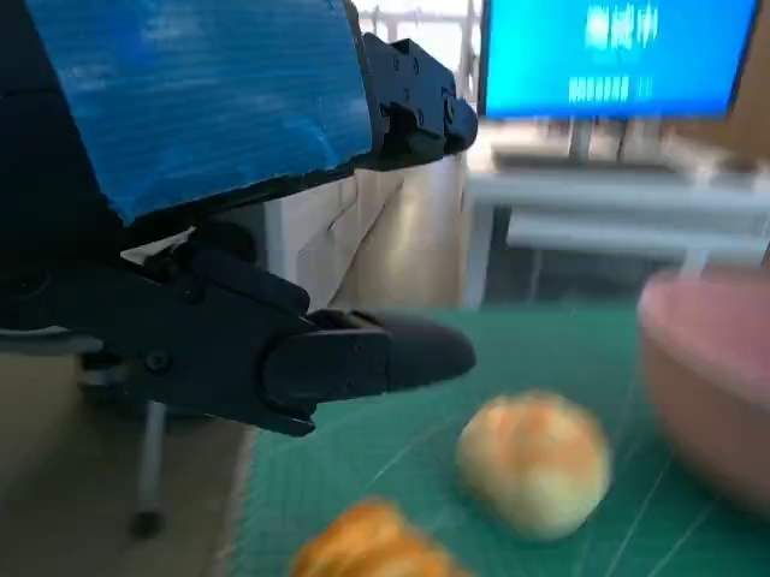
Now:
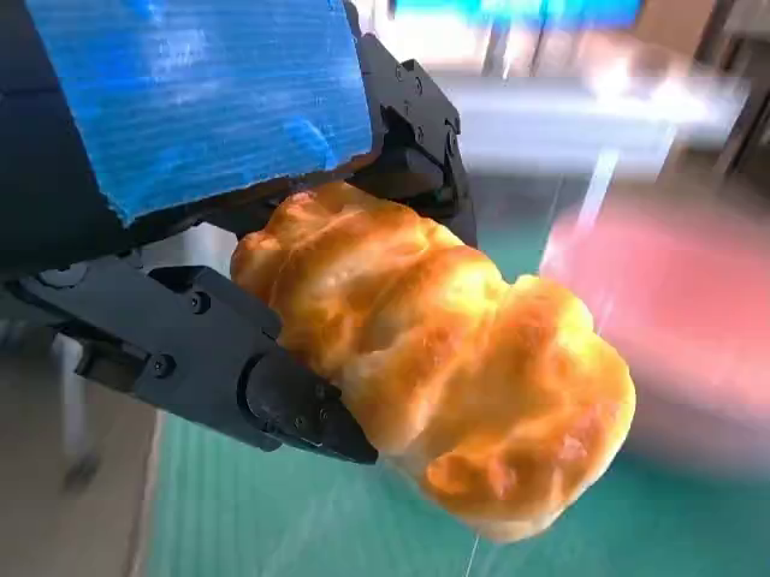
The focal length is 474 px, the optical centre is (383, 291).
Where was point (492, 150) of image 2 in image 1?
[576, 233]
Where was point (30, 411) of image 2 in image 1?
[112, 462]
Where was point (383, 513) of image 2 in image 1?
[472, 543]
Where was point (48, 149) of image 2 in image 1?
on the gripper
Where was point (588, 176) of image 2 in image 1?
[681, 258]
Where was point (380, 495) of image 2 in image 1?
[469, 526]
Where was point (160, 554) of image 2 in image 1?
[246, 550]
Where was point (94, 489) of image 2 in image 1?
[157, 548]
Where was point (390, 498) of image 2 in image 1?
[479, 529]
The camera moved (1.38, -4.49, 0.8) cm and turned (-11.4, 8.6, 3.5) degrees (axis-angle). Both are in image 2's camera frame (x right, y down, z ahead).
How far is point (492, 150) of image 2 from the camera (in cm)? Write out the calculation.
Same point in image 1: (576, 233)
Lens distortion: small
Corrected for the turn = (576, 233) rotated by (11.4, -8.6, -3.5) degrees = (497, 129)
Shift in y = 129 - 150 = -21 px
Pixels from centre = 129 - 291 = -162 px
Depth = (focal length * move down - pixels from centre * move ahead) / shift = (474 * (-4.49) - (-162) * 0.8) / (-21) = (-2128.26 - (-129.6)) / (-21) = -1998.66 / (-21) = 95.2 cm
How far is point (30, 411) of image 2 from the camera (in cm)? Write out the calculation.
Same point in image 1: (112, 462)
Lens distortion: small
Corrected for the turn = (112, 462) rotated by (11.4, -8.6, -3.5) degrees = (36, 392)
Shift in y = 392 - 411 = -19 px
Pixels from centre = 392 - 291 = 101 px
Depth = (focal length * move down - pixels from centre * move ahead) / shift = (474 * (-4.49) - 101 * 0.8) / (-19) = (-2128.26 - 80.8) / (-19) = -2209.06 / (-19) = 116.3 cm
